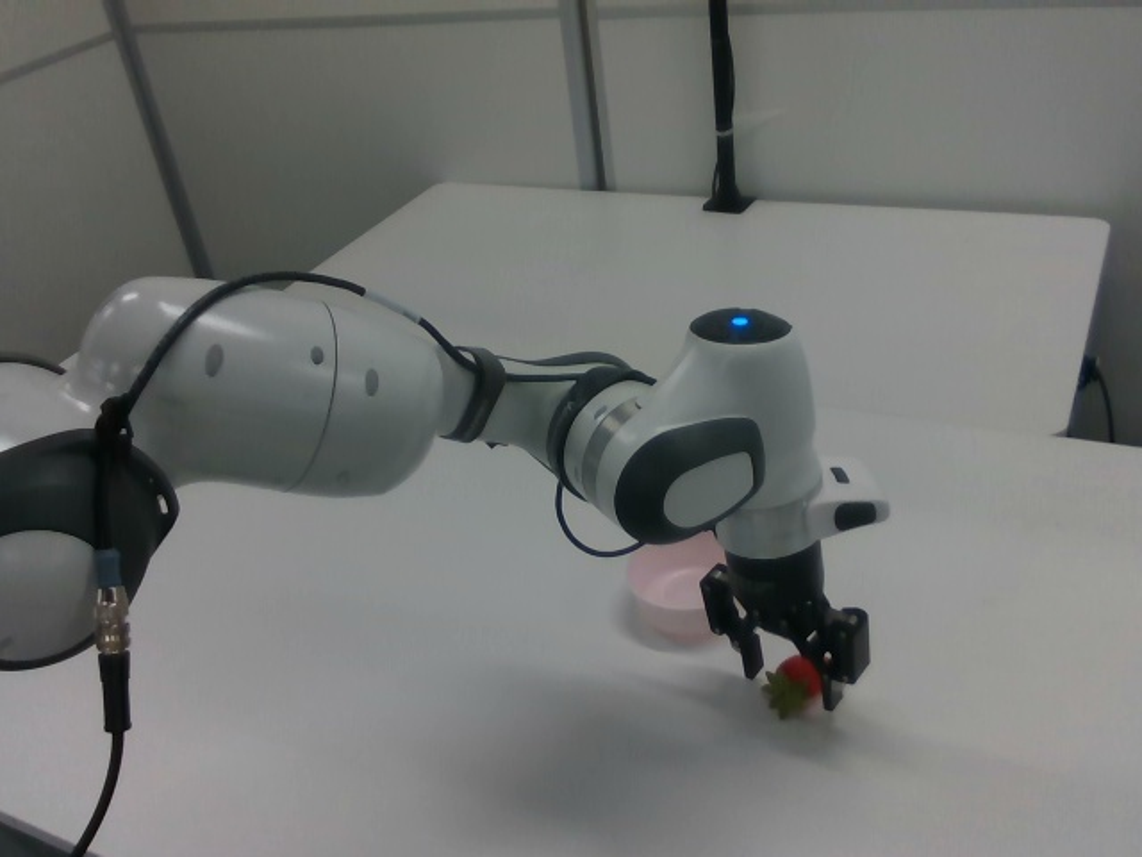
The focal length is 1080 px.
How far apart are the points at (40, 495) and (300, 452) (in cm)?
13.2
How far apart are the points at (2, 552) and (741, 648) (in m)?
0.615
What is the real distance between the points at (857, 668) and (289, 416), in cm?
51.2
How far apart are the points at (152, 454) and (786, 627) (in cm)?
51.3
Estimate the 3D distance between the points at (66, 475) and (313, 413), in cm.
12.4
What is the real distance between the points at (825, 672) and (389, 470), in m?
0.436
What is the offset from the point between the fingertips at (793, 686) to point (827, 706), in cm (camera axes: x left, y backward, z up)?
-2.1, 3.5, -0.8
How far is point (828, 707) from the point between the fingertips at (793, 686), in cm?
4.2
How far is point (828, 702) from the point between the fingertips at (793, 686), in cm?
4.4
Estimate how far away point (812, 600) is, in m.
0.833
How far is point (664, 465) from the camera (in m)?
0.698
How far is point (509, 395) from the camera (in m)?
0.762
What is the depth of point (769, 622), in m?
0.876
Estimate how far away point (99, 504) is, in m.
0.491
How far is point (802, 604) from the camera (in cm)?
84.1
